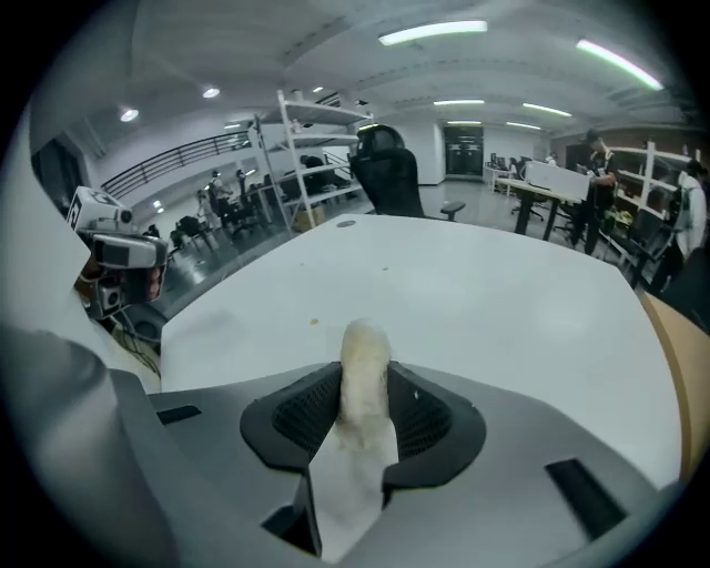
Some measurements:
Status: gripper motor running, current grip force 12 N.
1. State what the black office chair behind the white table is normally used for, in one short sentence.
It is normally used for sitting on at a desk.
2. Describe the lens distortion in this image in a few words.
Strong fisheye distortion with dark corners
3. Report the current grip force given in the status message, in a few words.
12 N
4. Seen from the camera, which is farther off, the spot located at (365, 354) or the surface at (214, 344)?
the surface at (214, 344)
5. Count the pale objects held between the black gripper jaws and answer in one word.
One
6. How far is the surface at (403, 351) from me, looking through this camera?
14.4 cm
